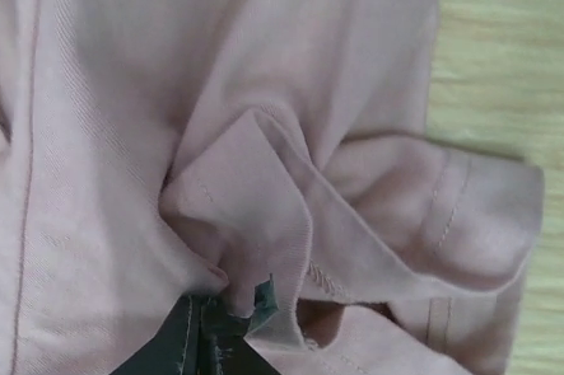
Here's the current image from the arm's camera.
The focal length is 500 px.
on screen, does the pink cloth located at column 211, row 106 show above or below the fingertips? above
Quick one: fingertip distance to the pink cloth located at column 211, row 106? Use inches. 2.4
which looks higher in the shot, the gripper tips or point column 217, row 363 the gripper tips
